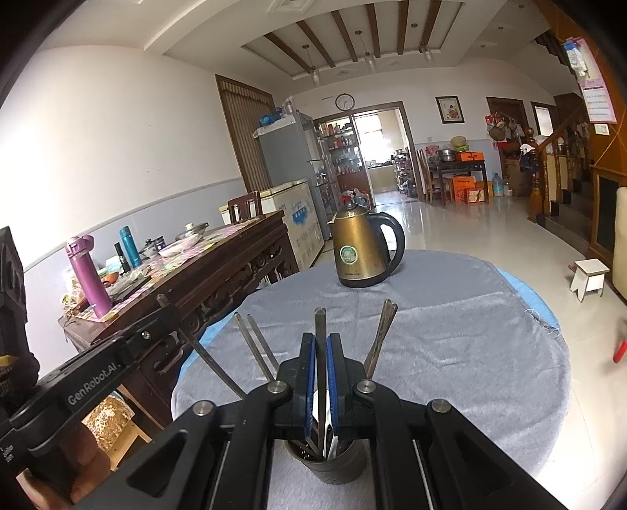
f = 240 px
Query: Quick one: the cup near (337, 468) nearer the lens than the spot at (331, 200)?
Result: Yes.
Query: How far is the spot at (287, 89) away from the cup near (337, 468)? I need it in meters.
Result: Approximately 4.86 m.
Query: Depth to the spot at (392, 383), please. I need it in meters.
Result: Approximately 0.35 m.
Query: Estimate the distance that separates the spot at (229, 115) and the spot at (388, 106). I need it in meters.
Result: Approximately 3.00 m.
